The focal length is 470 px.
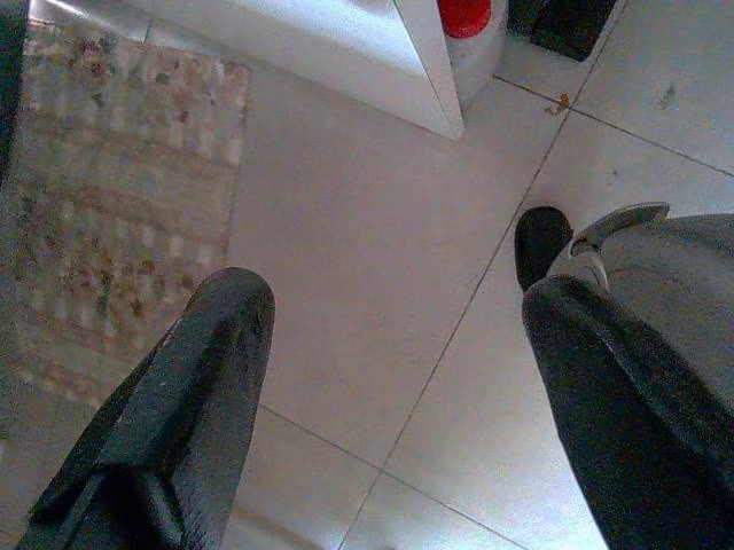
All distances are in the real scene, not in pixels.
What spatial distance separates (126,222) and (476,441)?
0.616m

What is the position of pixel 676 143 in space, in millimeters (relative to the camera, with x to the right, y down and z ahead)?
(361, -152, 548)

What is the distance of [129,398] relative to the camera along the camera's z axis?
62 mm

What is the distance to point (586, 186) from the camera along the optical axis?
0.577m

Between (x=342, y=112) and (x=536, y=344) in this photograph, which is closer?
(x=536, y=344)

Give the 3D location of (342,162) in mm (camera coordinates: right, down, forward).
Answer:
(-36, -150, 636)

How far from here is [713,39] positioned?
525 mm

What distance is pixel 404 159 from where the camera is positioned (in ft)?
2.024

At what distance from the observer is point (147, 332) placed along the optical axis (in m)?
0.756

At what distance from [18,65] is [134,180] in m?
0.245

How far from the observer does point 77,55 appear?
700mm

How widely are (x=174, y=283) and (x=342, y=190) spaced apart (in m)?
0.304

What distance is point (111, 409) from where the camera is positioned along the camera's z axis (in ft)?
0.201

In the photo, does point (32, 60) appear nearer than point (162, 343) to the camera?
No

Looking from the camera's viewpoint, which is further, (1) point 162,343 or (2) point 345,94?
(2) point 345,94

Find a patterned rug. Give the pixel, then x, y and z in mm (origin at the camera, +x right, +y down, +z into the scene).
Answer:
(102, 218), at (-418, -87, 739)

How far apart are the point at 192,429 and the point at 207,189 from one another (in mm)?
678

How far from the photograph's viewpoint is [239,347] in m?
0.076
